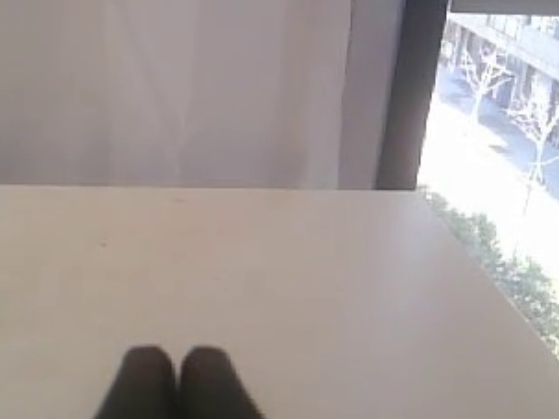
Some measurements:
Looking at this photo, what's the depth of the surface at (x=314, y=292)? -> Roughly 62.2 centimeters from the viewpoint.
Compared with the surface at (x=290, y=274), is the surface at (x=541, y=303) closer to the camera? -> nope
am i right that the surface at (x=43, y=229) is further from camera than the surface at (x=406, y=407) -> yep
